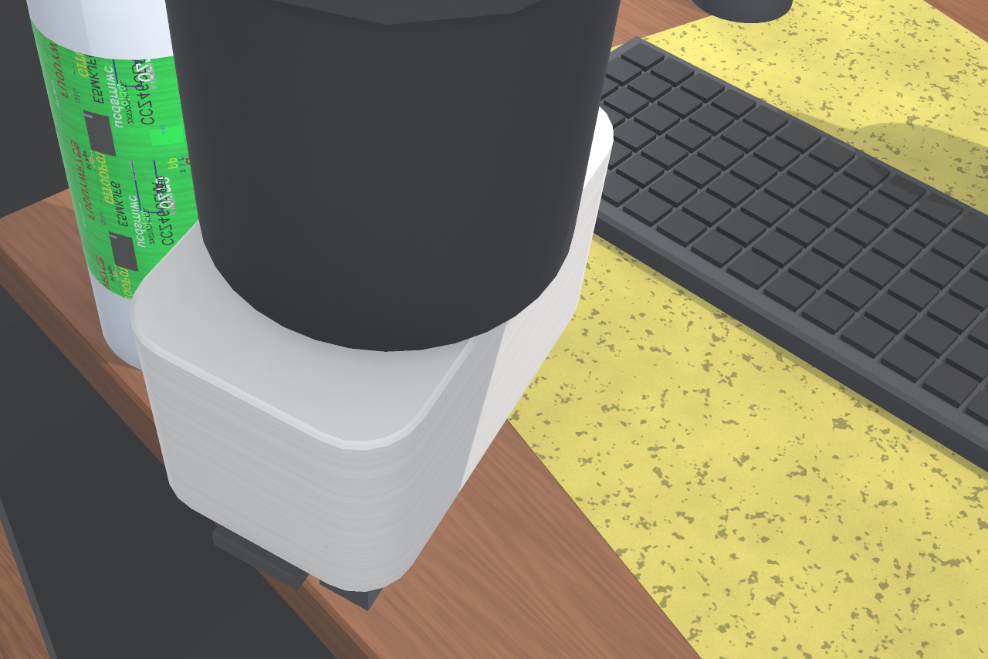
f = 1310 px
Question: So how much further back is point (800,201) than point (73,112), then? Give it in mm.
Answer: 158 millimeters

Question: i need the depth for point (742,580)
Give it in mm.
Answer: 470 millimeters

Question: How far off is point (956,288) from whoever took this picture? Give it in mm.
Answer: 560 millimeters

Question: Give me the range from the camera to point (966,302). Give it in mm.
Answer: 557 millimeters

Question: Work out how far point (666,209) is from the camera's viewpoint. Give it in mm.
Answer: 587 millimeters

